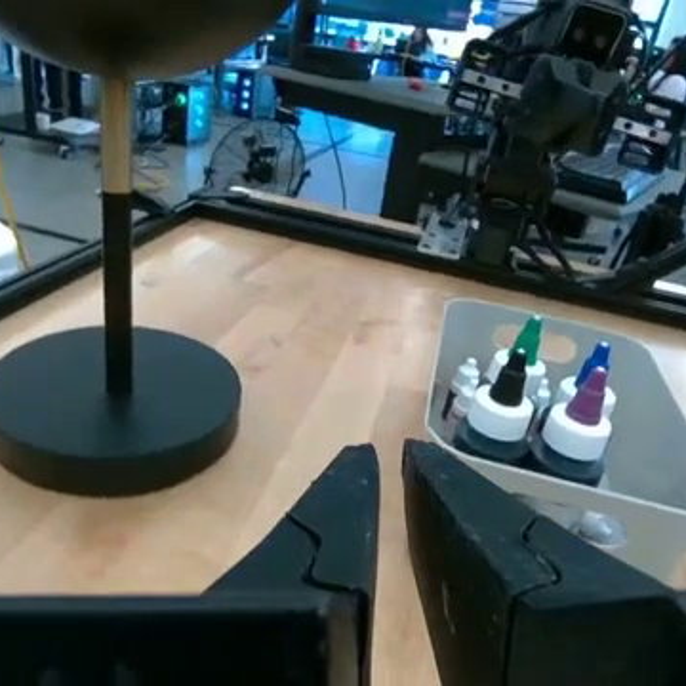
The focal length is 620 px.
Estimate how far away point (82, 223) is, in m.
3.005
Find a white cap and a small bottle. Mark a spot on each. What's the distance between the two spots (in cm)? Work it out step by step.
White cap: at (502, 422), depth ≈ 27.5 cm
Small bottle: at (564, 456), depth ≈ 27.8 cm
Offset across the image ≈ 3.3 cm
Depth offset = 27.8 - 27.5 = 0.3 cm
Total distance = sqrt(offset across the image^2 + depth offset^2) = sqrt(3.3^2 + 0.3^2) = 3.3 cm
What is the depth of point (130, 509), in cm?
32.4
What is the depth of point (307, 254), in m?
0.711
